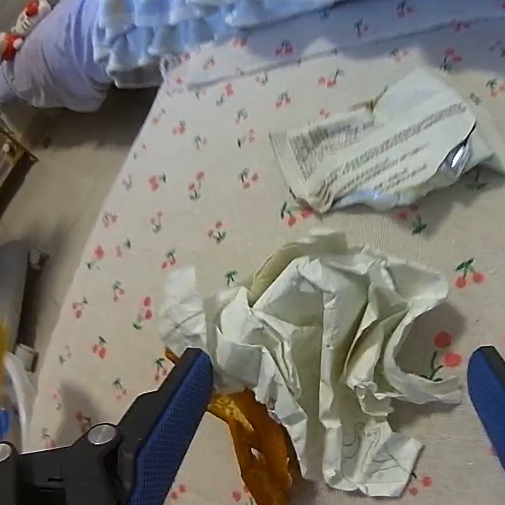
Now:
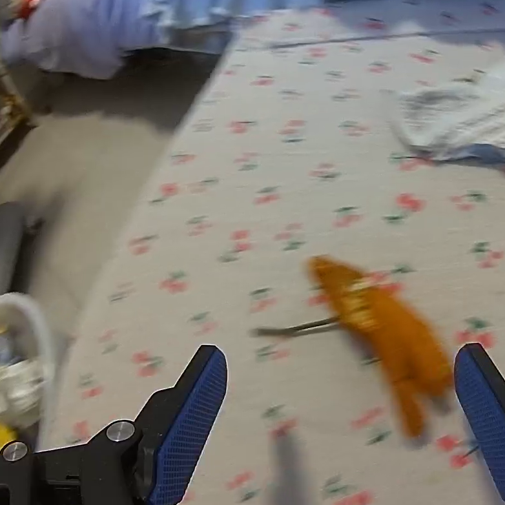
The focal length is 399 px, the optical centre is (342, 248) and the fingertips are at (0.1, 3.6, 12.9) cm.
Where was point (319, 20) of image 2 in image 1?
[235, 52]
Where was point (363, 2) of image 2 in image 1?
[277, 24]
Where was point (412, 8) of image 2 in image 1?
[325, 23]
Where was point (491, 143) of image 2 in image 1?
[376, 187]
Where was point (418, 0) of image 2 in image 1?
[330, 13]
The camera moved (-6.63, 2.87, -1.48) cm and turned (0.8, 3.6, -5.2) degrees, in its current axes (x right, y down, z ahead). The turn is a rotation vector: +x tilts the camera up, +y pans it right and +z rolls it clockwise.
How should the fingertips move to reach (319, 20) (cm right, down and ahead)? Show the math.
Same point in image 1: (235, 52)
Lens distortion: too large to triangulate
Depth ≈ 27.8 cm
Right of the camera ≈ -1.8 cm
Down from the camera ≈ -18.1 cm
Offset = (right, down, depth) - fingertips = (-1.8, -18.1, 27.8) - (0.1, 3.6, 12.9) = (-1.9, -21.7, 14.9) cm
Between the fingers? no
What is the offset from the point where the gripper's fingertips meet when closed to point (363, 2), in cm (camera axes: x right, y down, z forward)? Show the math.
Same point in image 1: (277, 24)
Lens distortion: too large to triangulate
Depth ≈ 26.9 cm
Right of the camera ≈ 1.6 cm
Down from the camera ≈ -19.3 cm
Offset = (right, down, depth) - fingertips = (1.6, -19.3, 26.9) - (0.1, 3.6, 12.9) = (1.5, -22.9, 14.0) cm
Between the fingers? no
